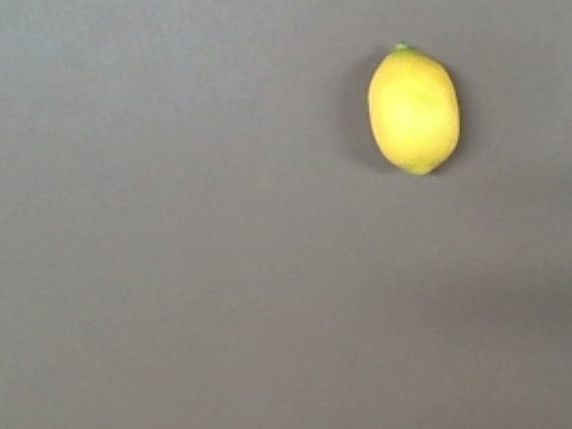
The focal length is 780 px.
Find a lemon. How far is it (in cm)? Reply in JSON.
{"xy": [412, 89], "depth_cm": 52.7}
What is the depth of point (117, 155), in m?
0.595
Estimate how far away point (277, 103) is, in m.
0.586
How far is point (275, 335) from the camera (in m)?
0.615
